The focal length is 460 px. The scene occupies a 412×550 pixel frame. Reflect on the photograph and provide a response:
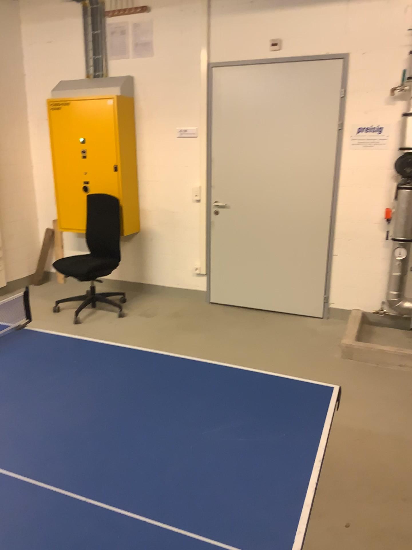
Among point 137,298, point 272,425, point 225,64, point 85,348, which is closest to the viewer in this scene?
point 272,425

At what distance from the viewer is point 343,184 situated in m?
3.89

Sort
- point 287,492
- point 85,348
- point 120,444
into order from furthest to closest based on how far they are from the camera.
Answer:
point 85,348 → point 120,444 → point 287,492

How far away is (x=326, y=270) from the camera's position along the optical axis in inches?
162

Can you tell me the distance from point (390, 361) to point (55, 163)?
3.56 meters

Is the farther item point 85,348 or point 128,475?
point 85,348

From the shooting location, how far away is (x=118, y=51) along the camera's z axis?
438 centimetres

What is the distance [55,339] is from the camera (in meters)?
1.87

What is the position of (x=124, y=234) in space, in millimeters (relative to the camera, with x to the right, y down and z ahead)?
(-850, -366, 4805)

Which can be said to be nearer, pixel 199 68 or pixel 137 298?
pixel 199 68

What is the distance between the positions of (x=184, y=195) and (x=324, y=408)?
3340 millimetres

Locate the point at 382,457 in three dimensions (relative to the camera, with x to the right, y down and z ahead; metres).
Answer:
(0.90, 0.96, 2.32)

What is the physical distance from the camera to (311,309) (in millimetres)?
4246

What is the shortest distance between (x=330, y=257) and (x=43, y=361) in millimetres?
2977

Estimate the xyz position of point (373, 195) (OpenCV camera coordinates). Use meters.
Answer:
(1.41, -0.61, 3.81)

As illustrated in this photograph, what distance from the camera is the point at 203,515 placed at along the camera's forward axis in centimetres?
99

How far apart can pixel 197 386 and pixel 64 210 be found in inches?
142

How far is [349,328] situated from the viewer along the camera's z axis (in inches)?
137

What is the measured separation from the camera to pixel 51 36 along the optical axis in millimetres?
4672

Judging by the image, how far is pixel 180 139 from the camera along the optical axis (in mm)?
4348

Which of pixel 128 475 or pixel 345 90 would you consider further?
pixel 345 90

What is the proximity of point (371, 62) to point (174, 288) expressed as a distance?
274cm

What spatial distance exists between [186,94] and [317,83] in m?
1.19
